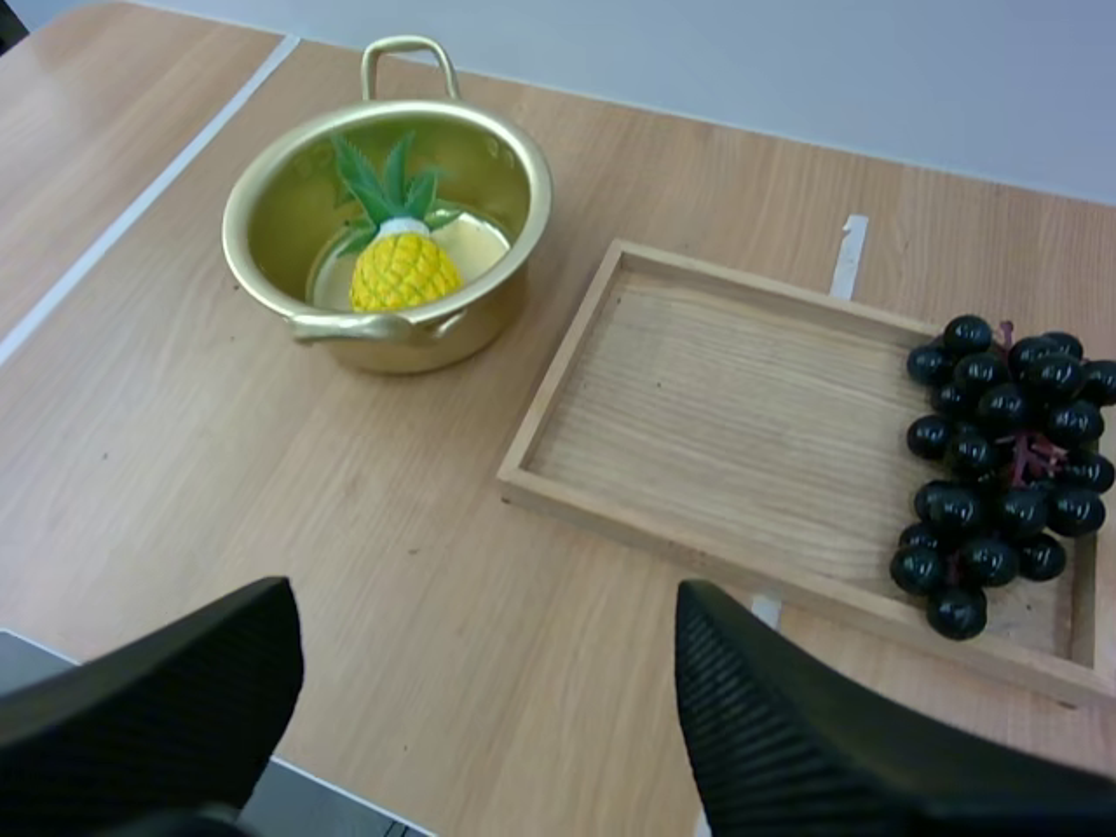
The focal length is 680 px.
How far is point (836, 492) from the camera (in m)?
0.32
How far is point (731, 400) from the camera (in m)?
0.34
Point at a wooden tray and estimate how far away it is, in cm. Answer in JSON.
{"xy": [719, 417], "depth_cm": 33.8}
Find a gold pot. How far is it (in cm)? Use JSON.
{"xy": [285, 210], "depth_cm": 36.9}
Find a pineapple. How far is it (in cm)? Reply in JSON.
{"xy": [405, 269], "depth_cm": 33.4}
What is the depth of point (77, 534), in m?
0.33
